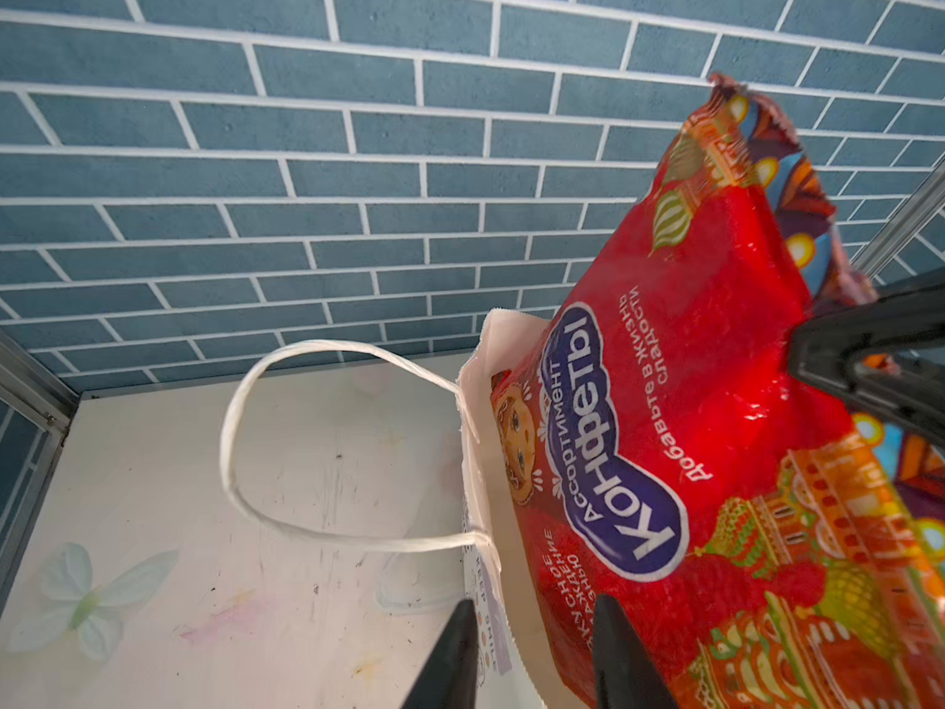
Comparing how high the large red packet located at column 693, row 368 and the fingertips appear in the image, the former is higher.
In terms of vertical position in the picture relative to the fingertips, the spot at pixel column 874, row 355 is further up.
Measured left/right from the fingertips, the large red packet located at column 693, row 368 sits 2.2 inches to the right.
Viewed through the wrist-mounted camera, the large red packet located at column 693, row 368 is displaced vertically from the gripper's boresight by 1.1 inches up.
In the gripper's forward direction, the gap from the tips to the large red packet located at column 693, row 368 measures 2.4 inches.
